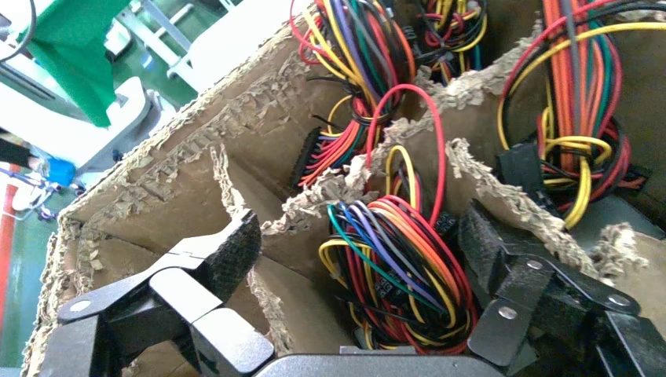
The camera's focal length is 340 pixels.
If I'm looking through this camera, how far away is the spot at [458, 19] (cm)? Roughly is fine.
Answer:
around 18 cm
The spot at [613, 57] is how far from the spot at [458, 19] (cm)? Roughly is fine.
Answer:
around 8 cm
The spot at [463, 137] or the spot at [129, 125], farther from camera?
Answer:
the spot at [129, 125]
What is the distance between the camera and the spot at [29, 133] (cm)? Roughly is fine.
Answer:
around 152 cm
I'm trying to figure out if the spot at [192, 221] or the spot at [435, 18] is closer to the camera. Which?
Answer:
the spot at [435, 18]
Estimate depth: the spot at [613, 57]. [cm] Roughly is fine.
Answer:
around 12 cm
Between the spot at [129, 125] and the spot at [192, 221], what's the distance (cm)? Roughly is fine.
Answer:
around 170 cm
